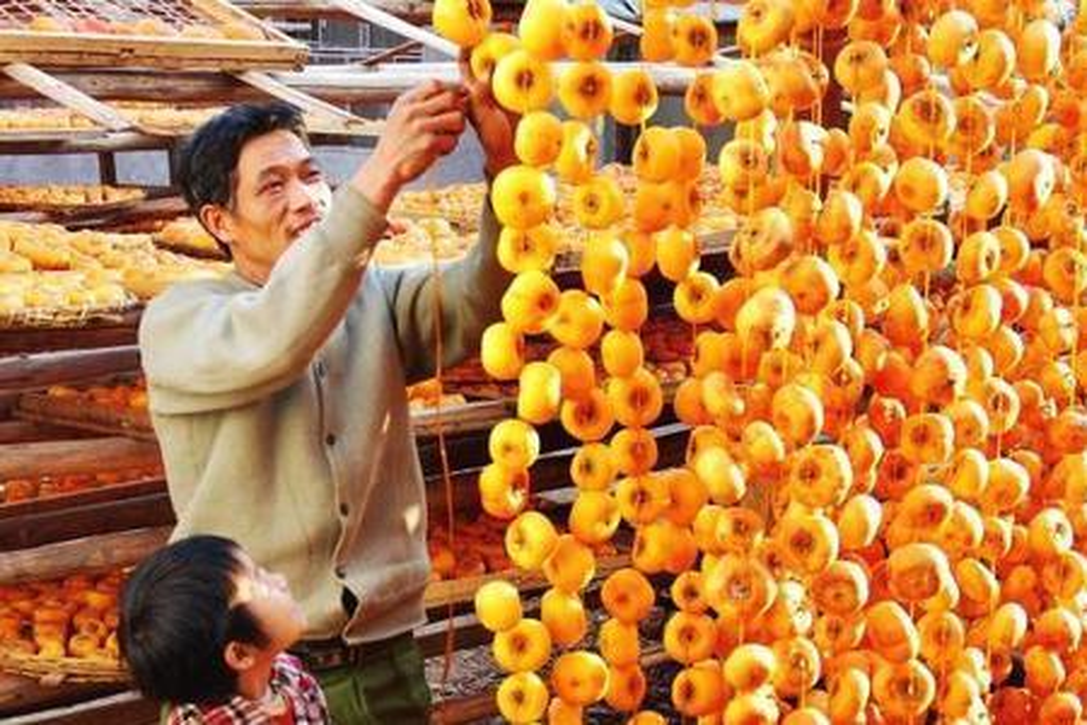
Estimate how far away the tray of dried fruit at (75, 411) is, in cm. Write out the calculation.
Edge pixels: (15, 406), (148, 406)
Physical span ≈ 32.8 cm
Span in pixels = 148 − 15 = 133 px
Focal length ≈ 1510 px
Depth = focal length × physical span / span in pixels = 1510 × 32.8 / 133 = 372.4 cm
